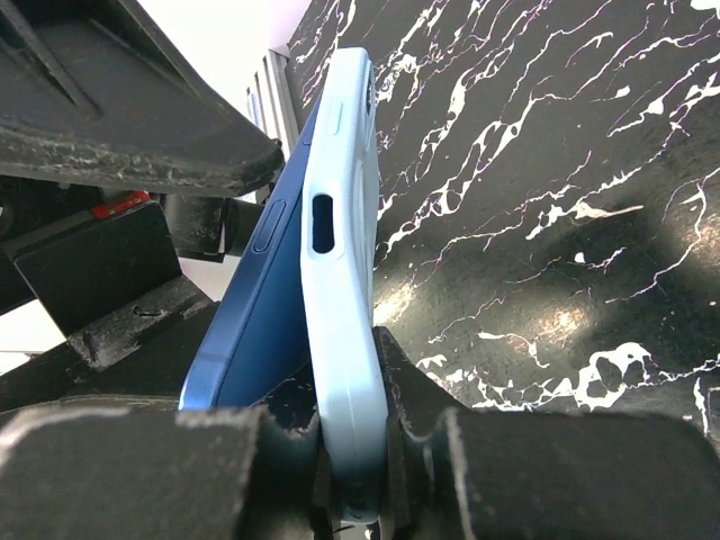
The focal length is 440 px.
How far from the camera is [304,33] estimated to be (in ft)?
1.82

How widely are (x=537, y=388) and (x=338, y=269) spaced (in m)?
0.20

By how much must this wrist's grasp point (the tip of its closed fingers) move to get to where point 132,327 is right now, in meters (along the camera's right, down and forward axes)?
(-0.087, 0.001, 0.017)

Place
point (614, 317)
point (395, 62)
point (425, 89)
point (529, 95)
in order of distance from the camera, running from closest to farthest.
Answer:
point (614, 317) → point (529, 95) → point (425, 89) → point (395, 62)

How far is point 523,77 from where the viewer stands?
28.3cm

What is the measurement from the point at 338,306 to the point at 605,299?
0.19 meters

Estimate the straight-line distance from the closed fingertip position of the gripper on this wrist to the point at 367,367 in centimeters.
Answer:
7.1

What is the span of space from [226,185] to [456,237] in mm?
246

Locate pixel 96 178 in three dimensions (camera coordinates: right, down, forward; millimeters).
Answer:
(-50, -18, 82)

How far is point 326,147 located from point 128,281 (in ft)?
0.34

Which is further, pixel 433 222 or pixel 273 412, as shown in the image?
pixel 433 222

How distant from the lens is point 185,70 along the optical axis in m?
0.10

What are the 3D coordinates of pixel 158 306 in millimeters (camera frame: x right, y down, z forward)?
(-82, 13, 175)

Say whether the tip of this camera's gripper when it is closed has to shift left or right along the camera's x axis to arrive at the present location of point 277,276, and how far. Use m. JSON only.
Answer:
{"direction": "left", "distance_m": 0.017}

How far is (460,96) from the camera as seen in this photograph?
0.33m

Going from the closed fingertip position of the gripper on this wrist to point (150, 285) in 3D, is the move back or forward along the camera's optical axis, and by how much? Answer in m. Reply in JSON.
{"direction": "forward", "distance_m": 0.029}

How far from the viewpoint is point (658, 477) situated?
31mm

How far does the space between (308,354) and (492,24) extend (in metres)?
0.30

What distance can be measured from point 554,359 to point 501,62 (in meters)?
0.20

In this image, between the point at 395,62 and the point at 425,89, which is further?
the point at 395,62

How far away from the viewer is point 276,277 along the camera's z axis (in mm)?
97

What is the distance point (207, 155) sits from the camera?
3.19 inches

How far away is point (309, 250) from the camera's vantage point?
9.4 cm

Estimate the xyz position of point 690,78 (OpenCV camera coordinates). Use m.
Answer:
(0.155, -0.094, 0.208)

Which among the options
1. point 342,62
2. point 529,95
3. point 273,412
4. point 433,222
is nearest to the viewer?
point 273,412

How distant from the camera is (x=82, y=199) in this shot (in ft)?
0.51

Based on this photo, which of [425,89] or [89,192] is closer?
[89,192]
